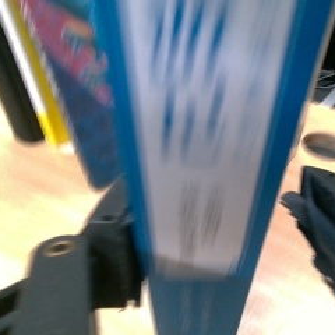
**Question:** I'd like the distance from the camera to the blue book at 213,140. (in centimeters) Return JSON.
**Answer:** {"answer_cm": 6.1}

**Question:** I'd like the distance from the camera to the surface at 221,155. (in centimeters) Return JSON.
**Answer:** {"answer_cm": 6.3}

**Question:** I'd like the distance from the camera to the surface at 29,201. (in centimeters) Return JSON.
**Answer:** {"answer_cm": 26.2}

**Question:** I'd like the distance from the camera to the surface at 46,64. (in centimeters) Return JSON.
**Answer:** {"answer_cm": 21.5}

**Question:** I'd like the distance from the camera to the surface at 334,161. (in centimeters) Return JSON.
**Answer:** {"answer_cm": 28.1}

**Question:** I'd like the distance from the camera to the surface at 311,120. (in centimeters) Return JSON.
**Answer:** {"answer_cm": 33.8}

